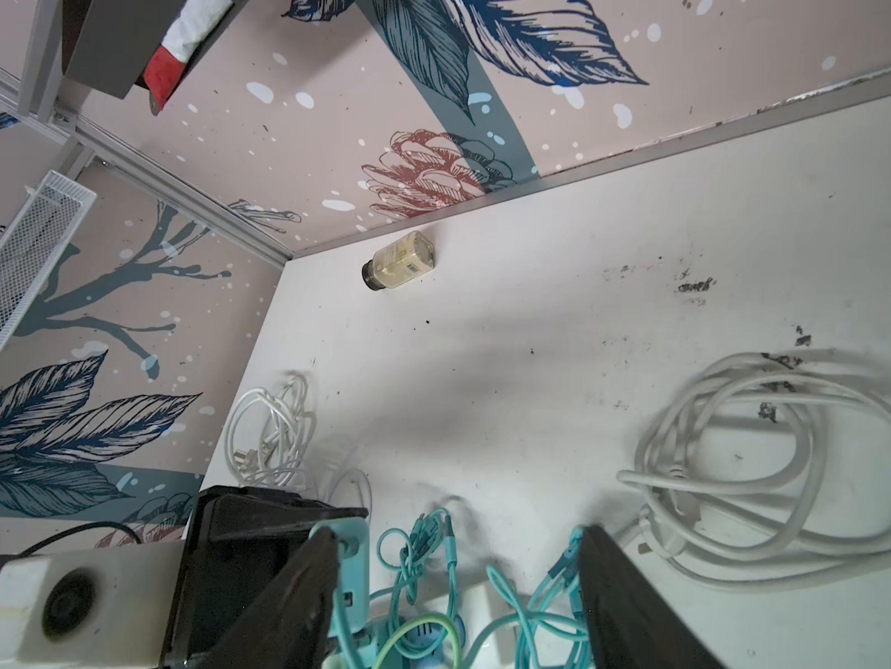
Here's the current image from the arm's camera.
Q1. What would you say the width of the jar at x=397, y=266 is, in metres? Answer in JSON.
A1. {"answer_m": 0.055}

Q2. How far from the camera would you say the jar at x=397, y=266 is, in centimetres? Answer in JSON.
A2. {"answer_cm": 51.8}

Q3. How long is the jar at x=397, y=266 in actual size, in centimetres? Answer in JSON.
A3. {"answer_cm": 11.2}

